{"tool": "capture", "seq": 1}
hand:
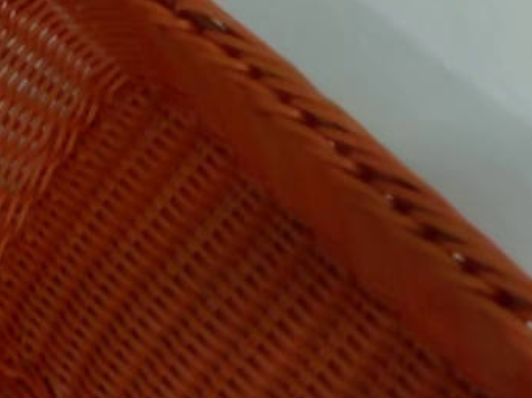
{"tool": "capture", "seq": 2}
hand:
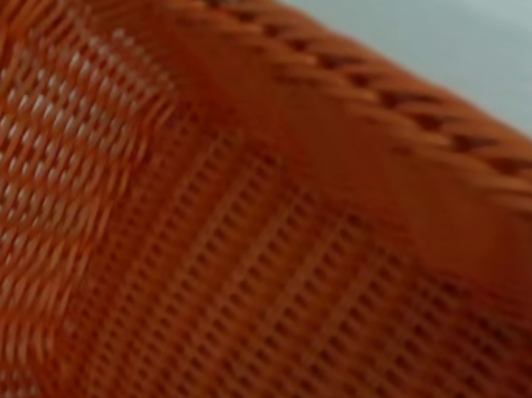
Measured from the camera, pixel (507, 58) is 313 mm away.
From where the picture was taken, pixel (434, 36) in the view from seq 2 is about 331 mm away.
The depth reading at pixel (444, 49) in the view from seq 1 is 352 mm.
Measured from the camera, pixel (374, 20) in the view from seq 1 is 366 mm away.
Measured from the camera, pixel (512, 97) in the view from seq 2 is 308 mm away.
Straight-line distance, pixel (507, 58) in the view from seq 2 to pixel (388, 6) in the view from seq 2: 52 mm.
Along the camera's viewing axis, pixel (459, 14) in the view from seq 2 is 327 mm out.
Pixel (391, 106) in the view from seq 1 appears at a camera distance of 356 mm.
